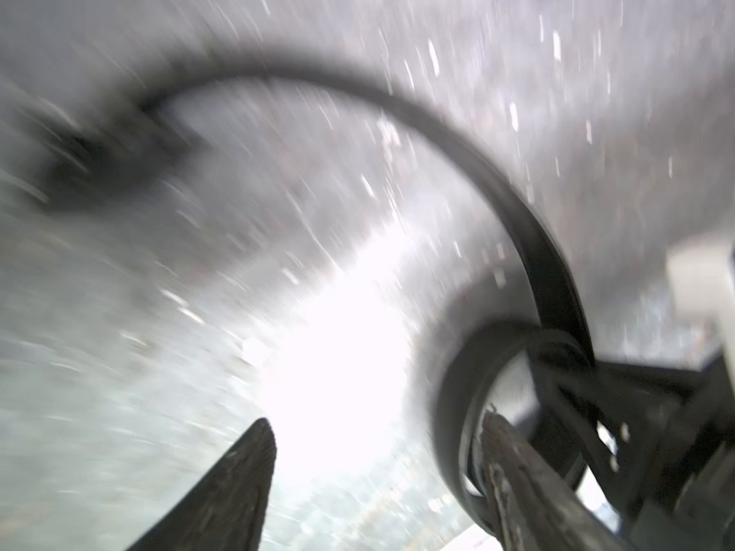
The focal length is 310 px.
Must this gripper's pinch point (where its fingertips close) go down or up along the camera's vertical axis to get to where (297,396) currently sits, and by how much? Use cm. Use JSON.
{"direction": "down", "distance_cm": 2.0}

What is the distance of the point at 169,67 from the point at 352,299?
14.4 centimetres

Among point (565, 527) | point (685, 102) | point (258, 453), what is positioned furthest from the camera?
point (685, 102)

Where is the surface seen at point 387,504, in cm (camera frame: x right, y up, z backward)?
(1.4, -14.5, -21.3)

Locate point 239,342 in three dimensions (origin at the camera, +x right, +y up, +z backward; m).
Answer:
(-0.072, -0.035, -0.178)

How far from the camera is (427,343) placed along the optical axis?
20.1 cm

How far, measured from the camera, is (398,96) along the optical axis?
0.572 feet

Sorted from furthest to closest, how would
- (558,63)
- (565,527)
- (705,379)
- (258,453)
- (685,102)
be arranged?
(685,102) → (558,63) → (705,379) → (258,453) → (565,527)

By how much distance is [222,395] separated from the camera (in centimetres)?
18.1

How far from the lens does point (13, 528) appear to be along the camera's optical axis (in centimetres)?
17.1

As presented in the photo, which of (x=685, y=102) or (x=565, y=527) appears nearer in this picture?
(x=565, y=527)

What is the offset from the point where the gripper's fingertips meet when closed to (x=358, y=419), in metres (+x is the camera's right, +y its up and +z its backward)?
(-0.009, -0.038, -0.103)

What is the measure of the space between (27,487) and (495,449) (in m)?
0.23

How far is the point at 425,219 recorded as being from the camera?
0.617 ft

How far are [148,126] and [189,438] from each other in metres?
0.16

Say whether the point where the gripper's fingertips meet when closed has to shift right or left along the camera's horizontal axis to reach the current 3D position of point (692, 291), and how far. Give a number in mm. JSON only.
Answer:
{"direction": "right", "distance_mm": 123}

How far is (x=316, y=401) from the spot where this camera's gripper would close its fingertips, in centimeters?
10.5

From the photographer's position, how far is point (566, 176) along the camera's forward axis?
0.665ft

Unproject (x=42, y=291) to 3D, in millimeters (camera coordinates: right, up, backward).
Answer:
(-158, -7, -157)

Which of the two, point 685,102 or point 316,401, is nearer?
point 316,401

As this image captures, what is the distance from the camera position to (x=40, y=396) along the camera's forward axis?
0.16 m

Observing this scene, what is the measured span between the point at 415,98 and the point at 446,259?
91 millimetres

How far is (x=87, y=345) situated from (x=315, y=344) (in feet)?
0.38

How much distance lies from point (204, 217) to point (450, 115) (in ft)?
0.49

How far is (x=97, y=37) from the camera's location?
14.5 centimetres

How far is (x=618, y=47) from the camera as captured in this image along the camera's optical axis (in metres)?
0.20
